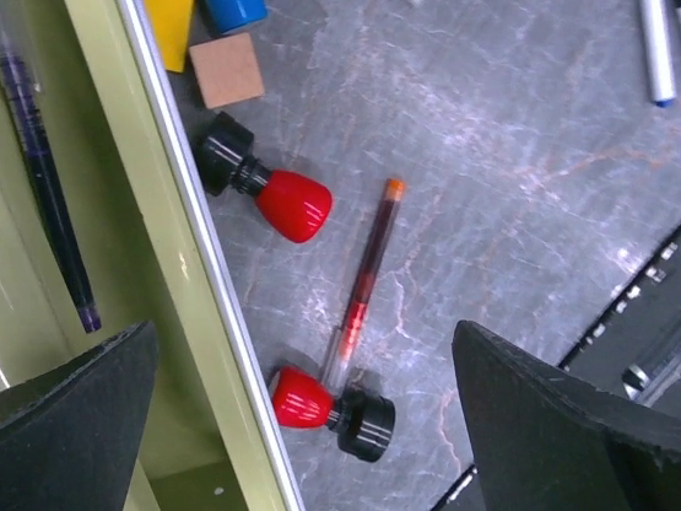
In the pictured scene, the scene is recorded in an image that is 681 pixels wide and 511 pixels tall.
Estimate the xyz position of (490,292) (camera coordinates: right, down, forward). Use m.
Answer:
(0.095, 0.024, 0.345)

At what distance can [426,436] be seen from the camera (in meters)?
0.368

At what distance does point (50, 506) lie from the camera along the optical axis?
0.083 meters

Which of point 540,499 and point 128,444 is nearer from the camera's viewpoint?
point 540,499

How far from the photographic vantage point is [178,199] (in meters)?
0.144

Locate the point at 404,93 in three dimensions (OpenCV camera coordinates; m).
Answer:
(0.035, -0.091, 0.303)

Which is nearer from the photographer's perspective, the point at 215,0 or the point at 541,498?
the point at 541,498

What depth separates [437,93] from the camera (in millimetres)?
306

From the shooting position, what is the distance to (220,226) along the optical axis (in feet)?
1.008

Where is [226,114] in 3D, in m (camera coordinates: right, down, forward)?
(-0.059, -0.072, 0.273)

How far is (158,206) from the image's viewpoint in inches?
5.59

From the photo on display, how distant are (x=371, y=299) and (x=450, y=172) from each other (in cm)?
9.0

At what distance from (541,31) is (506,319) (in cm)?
17.4

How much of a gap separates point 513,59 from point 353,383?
0.716 feet

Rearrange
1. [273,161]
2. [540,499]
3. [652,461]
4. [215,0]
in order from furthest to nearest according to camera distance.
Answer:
1. [273,161]
2. [215,0]
3. [540,499]
4. [652,461]

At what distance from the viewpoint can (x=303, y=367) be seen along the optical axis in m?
0.339

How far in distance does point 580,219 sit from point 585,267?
33mm

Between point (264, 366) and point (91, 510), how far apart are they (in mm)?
237

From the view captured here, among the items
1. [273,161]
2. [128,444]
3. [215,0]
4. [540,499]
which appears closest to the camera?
[540,499]

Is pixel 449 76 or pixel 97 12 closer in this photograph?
pixel 97 12

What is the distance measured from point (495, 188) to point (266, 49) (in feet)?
0.510

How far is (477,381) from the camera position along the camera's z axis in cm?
12.9

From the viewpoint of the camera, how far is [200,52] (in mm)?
253
